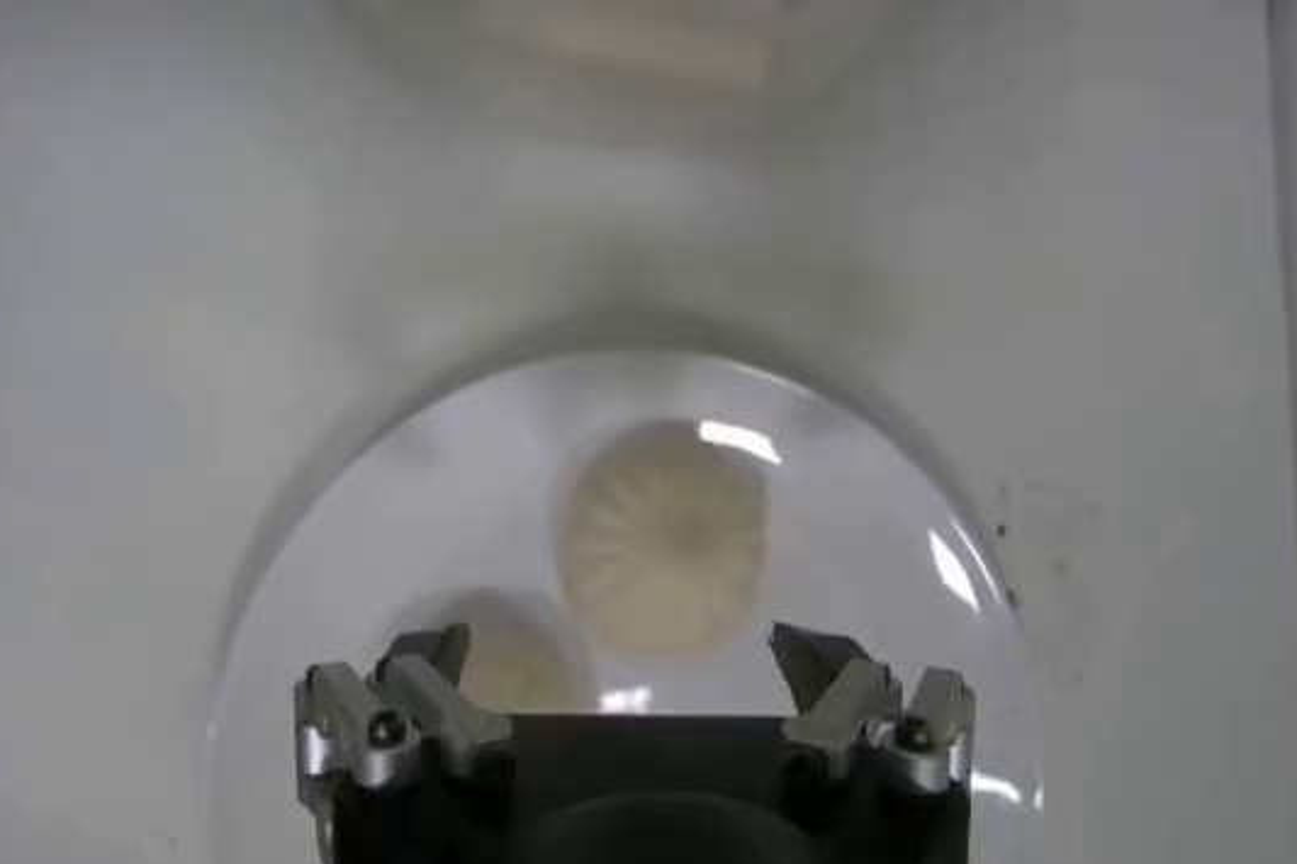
grip width for the bun	0.08 meters
the bun observed depth	0.30 meters
